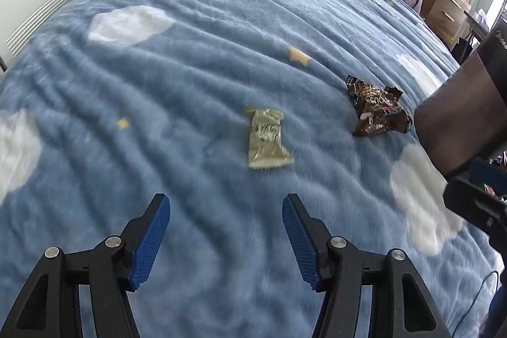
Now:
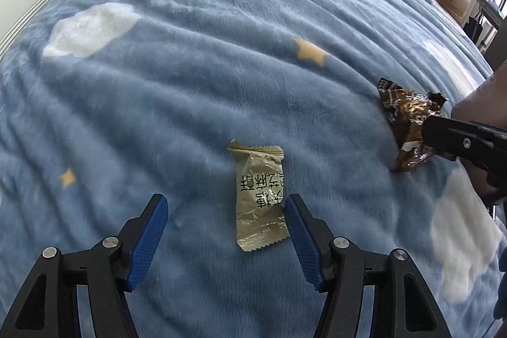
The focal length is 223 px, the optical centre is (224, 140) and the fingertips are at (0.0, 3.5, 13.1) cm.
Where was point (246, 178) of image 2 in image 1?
[254, 125]
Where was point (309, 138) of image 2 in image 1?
[294, 108]
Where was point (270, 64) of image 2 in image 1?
[270, 62]
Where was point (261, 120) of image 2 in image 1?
[264, 95]
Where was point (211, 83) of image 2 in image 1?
[231, 70]
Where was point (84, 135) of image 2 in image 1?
[137, 96]
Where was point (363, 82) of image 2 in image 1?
[335, 79]
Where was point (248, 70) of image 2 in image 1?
[256, 64]
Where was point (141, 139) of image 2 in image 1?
[185, 99]
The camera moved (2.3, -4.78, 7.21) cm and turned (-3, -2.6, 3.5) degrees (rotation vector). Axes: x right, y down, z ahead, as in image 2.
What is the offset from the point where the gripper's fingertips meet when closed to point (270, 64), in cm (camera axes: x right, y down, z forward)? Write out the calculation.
Match in image 1: (270, 62)
Lens distortion: too large to triangulate
Depth ≈ 16.7 cm
Right of the camera ≈ 3.7 cm
Down from the camera ≈ -6.0 cm
From the fingertips = (right, down, depth) − fingertips = (3.7, -6.0, 16.7) − (0.0, 3.5, 13.1) = (3.7, -9.5, 3.6) cm
Between the fingers? no
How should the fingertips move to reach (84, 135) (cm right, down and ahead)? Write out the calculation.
Match in image 1: (137, 96)
Lens distortion: too large to triangulate
Depth ≈ 14.3 cm
Right of the camera ≈ -10.4 cm
Down from the camera ≈ -0.4 cm
From the fingertips = (right, down, depth) − fingertips = (-10.4, -0.4, 14.3) − (0.0, 3.5, 13.1) = (-10.4, -3.9, 1.2) cm
Between the fingers? no
